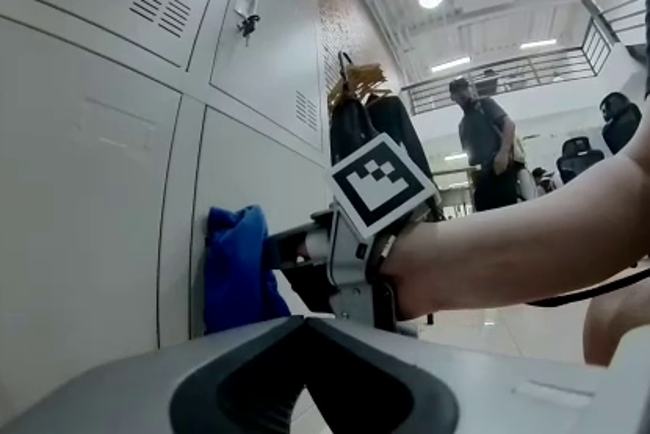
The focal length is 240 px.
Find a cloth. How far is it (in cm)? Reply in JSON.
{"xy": [238, 270], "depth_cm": 19.1}
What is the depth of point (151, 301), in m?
0.17
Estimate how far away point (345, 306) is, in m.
0.18
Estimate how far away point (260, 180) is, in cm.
30.6
